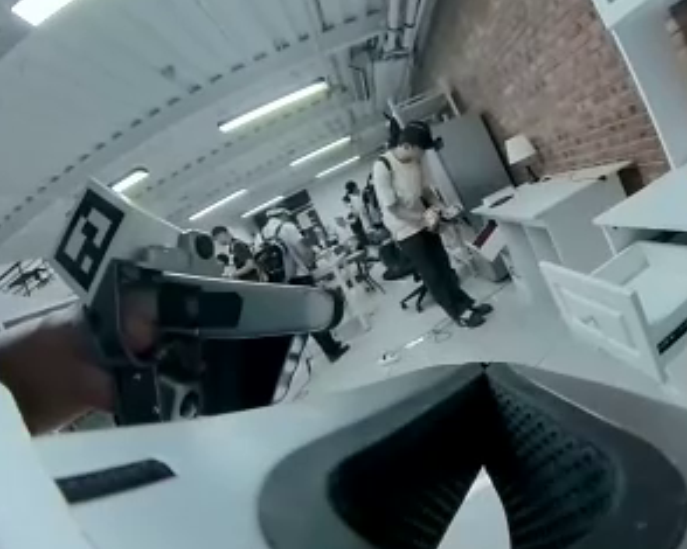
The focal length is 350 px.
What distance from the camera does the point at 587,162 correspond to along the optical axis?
1596mm

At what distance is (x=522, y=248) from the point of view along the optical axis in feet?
6.890

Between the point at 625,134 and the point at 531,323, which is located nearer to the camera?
the point at 625,134

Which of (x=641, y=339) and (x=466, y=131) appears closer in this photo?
(x=641, y=339)

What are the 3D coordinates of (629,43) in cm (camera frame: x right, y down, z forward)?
(81.6, -69.5, 66.4)

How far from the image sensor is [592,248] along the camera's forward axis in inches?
51.93

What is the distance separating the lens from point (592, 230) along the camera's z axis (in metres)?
1.301

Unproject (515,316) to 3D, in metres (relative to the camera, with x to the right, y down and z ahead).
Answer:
(1.122, 0.324, 2.215)

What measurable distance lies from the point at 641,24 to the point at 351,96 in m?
4.155

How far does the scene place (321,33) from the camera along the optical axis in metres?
3.113

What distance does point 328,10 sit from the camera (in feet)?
9.064

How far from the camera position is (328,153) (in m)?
4.591

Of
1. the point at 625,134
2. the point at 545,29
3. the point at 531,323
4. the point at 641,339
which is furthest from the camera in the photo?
the point at 531,323

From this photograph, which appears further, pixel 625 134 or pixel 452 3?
pixel 452 3

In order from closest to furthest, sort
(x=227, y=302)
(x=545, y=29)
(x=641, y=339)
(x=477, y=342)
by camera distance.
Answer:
(x=227, y=302)
(x=641, y=339)
(x=545, y=29)
(x=477, y=342)

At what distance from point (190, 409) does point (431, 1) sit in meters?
3.335

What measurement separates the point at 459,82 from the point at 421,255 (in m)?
1.795

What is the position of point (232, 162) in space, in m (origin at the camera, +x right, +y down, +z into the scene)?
(-1.533, -1.421, 4.802)

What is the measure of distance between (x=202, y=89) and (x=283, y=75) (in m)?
0.884

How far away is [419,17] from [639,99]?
90.89 inches

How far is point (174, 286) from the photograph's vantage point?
21.4 cm

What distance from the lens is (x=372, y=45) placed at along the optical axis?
3.574 m

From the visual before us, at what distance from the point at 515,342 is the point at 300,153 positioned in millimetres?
3796
